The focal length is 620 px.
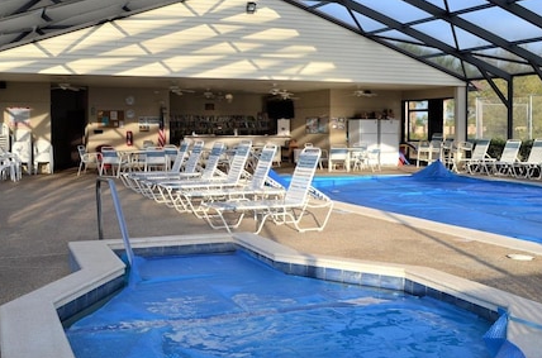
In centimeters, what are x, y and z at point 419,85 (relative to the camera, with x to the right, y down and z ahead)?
(419, -266, 1785)

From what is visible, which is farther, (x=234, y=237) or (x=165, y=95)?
(x=165, y=95)

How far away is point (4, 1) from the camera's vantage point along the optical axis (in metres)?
6.94

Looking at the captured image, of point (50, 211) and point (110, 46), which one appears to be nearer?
point (50, 211)

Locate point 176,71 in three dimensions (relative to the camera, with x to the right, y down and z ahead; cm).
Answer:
(-222, -253, 1439)

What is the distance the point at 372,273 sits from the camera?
5181 millimetres

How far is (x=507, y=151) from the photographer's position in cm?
1567

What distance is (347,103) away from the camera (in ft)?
65.7

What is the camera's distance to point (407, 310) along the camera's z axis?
15.5ft

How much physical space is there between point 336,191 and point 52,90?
1015cm

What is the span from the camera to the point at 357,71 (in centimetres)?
1650

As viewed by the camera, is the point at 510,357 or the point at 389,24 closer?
the point at 510,357

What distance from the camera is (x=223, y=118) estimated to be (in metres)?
21.9

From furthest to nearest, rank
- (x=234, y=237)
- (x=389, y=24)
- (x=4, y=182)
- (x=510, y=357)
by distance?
(x=389, y=24) > (x=4, y=182) > (x=234, y=237) > (x=510, y=357)

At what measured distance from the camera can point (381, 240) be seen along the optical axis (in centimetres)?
680

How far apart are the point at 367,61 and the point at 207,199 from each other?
8.52m

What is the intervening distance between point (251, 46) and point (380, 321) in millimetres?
11577

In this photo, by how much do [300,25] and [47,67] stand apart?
6.45 m

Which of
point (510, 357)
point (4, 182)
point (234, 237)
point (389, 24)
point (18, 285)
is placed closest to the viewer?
point (510, 357)

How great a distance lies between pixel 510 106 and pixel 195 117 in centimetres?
996

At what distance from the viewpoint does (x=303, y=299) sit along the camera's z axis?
501cm

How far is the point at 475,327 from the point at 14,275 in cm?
344

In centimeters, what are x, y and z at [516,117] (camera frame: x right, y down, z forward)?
(648, -166, 1699)
